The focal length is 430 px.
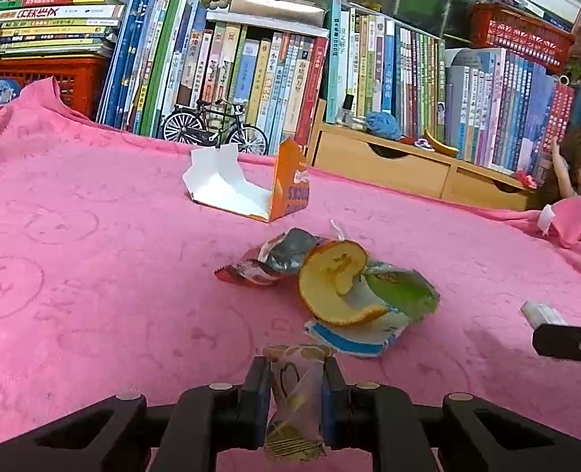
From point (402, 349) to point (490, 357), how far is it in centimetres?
7.1

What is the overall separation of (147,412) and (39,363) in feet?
0.412

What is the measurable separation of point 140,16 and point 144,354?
1.949 ft

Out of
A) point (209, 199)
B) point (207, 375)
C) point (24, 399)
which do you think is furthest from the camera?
point (209, 199)

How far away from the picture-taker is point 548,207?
620 mm

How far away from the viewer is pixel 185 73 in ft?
2.165

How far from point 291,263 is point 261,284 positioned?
4.2 centimetres

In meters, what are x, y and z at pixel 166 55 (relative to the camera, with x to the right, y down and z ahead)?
(-0.204, -0.300, 0.640)

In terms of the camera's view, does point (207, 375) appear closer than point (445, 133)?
Yes

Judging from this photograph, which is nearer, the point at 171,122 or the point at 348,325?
the point at 348,325

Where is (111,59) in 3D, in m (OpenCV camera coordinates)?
(-0.294, -0.295, 0.618)

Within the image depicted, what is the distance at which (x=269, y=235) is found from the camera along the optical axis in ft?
1.270

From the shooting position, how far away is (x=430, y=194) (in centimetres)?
71.9

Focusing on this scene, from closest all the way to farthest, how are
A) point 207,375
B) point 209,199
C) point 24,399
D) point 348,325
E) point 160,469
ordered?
1. point 160,469
2. point 24,399
3. point 207,375
4. point 348,325
5. point 209,199

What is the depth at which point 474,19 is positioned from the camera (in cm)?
72.2

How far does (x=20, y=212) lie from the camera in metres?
0.316

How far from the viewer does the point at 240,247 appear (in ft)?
1.147

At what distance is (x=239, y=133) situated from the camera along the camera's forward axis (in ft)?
2.301

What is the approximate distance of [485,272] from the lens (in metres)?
0.434

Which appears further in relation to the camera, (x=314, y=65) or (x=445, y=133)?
(x=445, y=133)

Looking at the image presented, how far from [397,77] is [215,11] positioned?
1.111 feet

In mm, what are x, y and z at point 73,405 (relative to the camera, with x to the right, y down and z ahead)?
(-96, 72, 159)

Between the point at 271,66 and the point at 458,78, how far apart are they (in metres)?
0.330
